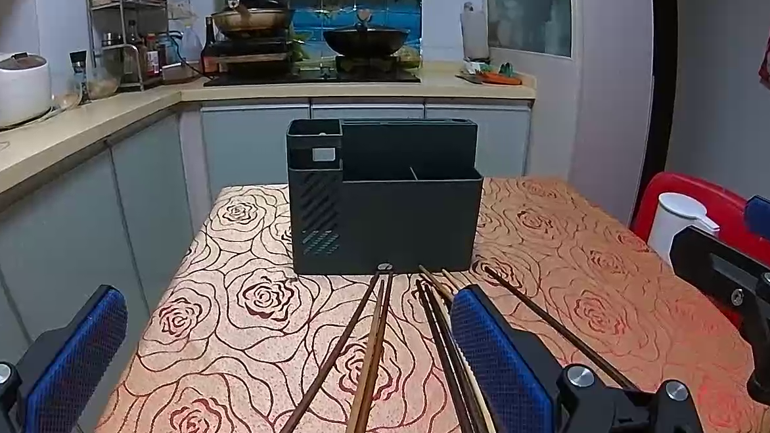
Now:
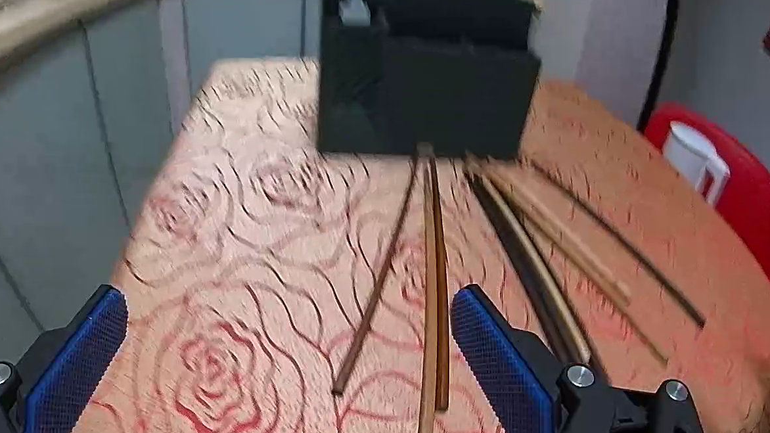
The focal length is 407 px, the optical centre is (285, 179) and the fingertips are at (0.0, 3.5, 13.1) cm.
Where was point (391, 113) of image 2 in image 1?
[353, 239]
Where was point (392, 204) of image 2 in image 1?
[347, 315]
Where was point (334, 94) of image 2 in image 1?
[304, 225]
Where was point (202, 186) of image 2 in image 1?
[199, 301]
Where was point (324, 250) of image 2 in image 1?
[285, 350]
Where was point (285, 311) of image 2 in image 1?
[247, 393]
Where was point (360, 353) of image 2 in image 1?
[297, 424]
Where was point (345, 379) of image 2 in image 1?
out of view
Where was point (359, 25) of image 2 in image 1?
[326, 162]
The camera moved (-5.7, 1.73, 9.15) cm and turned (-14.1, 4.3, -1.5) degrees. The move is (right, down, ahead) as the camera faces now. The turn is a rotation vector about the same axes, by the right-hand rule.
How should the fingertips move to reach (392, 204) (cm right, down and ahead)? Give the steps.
In image 1: (347, 315)
Lens distortion: small
Without the rotation = (347, 315) rotated by (14.1, -4.3, 1.5) degrees = (312, 211)
Disparity in x = 312 - 392 = -80 px
Pixels from centre = 312 - 285 = 27 px
Depth = (focal length * move right - pixels from centre * move ahead) / disparity = (407 * (-5.7) - 27 * 9.15) / (-80) = (-2319.9 - 247.05) / (-80) = -2566.95 / (-80) = 32.1 cm
Right of the camera ≈ 8.7 cm
Down from the camera ≈ 2.1 cm
From the fingertips = (right, down, depth) - fingertips = (8.7, 2.1, 32.1) - (0.0, 3.5, 13.1) = (8.7, -1.4, 19.0) cm
If I closed now, would that point be between the fingertips? no
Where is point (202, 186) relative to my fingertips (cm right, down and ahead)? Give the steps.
In image 1: (199, 301)
Lens distortion: too large to triangulate
Estimated depth ≈ 33.9 cm
Right of the camera = (x - centre x) * depth / focal length = (202 - 285) * 33.9 / 407 = -6.9 cm
Down from the camera = (y - centre y) * depth / focal length = (186 - 179) * 33.9 / 407 = 0.6 cm
From the fingertips = (right, down, depth) - fingertips = (-6.9, 0.6, 33.9) - (0.0, 3.5, 13.1) = (-6.9, -2.9, 20.8) cm
If I closed now, would that point be between the fingertips? no
